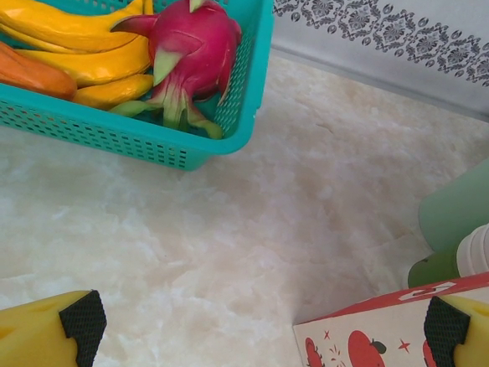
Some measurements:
Q: Which direction, right or left, would a camera pan that heads toward the green cup @ (440,266)?
A: right
Q: Which side of the dragon fruit @ (194,39), left or right, should a spoon go if it must sit between the dragon fruit @ (194,39) and the green cup @ (440,266) in the picture?
A: right
